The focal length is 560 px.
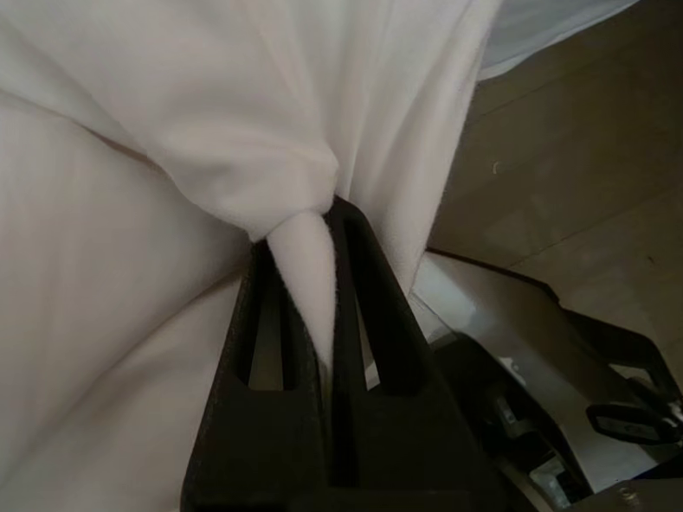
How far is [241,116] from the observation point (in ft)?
0.409

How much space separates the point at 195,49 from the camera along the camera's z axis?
0.406 ft

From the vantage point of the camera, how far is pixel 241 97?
0.409 ft

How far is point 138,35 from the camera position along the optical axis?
123 millimetres

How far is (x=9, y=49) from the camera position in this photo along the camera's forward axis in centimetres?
12.9

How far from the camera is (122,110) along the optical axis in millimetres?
128

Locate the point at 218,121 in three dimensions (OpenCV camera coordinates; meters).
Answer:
(-0.028, -0.030, 0.124)

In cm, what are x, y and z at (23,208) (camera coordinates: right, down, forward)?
(-8.6, -1.3, 14.1)

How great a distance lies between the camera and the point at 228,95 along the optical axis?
0.409ft

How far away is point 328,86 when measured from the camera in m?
0.134

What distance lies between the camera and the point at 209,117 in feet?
0.407
